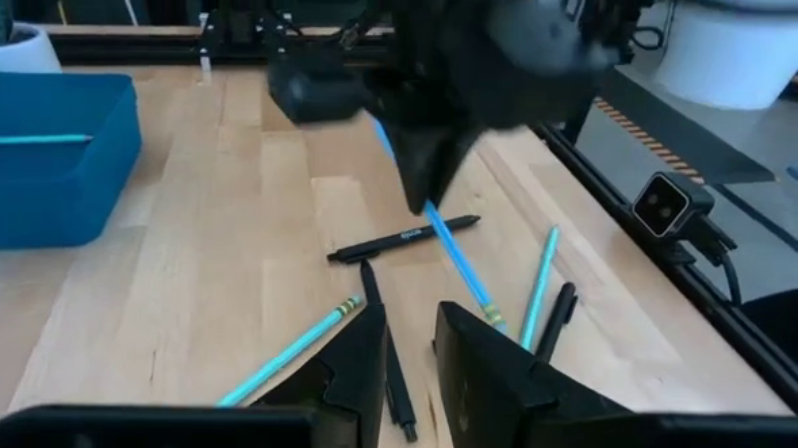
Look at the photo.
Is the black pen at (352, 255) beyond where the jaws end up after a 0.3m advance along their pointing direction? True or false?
False
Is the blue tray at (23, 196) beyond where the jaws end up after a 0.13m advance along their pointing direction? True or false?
True
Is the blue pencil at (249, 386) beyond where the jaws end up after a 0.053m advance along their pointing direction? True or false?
True
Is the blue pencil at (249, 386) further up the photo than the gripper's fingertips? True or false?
False
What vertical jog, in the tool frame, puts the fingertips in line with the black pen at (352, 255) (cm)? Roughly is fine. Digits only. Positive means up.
-7
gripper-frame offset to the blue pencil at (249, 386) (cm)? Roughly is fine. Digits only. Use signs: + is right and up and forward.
(-8, -11, 12)
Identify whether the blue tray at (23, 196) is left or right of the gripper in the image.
left
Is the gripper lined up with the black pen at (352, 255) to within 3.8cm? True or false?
False
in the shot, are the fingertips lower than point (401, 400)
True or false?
False
